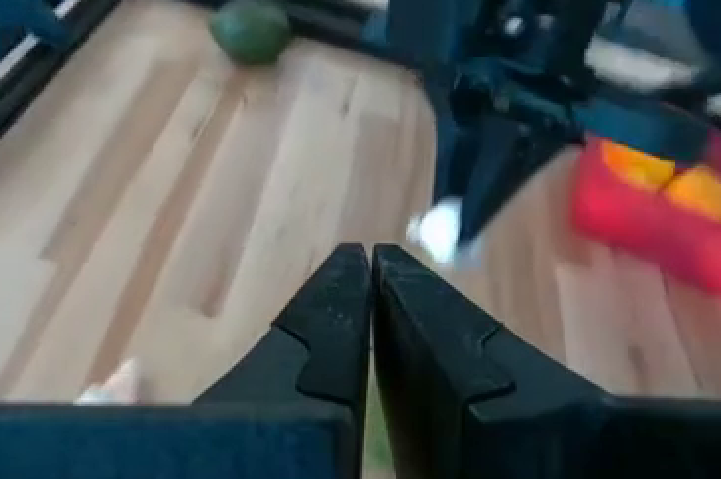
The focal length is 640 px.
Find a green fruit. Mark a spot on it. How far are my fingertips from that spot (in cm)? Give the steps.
Where the fingertips would meet: at (374, 278), depth ≈ 11.0 cm
Green fruit: at (252, 30), depth ≈ 54.9 cm
Ahead = object depth − fingertip depth = 54.9 − 11.0 = 43.9 cm
Right of the fingertips ≈ -6.4 cm
Down from the fingertips ≈ -13.5 cm
Total distance = √(ahead² + right² + down²) = √(43.9² + (-6.4)² + (-13.5)²) = 46.4 cm
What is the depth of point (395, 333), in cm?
8.2
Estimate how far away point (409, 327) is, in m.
0.076
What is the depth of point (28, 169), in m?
0.427
